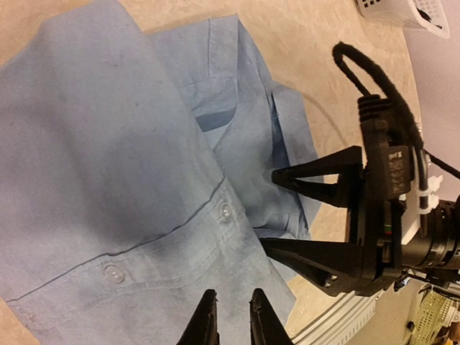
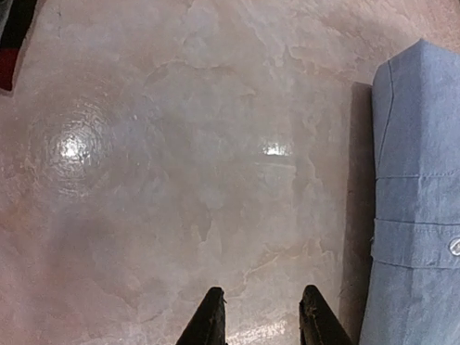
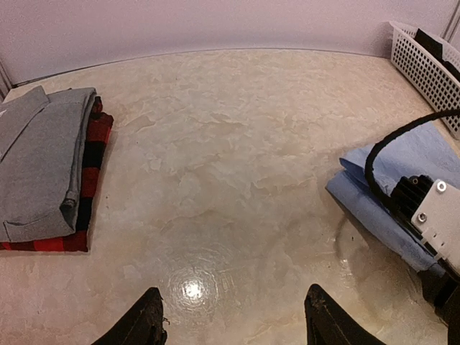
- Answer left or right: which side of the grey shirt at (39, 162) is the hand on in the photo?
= right
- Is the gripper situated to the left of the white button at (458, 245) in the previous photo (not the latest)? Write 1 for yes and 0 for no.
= 1
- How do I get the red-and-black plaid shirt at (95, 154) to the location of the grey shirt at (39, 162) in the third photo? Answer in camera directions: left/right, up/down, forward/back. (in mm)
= 53 to the left, 9 down, 42 back
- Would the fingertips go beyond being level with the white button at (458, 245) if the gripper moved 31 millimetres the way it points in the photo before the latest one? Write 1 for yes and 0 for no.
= 0
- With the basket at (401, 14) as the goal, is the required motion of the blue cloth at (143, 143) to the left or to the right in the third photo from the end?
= right
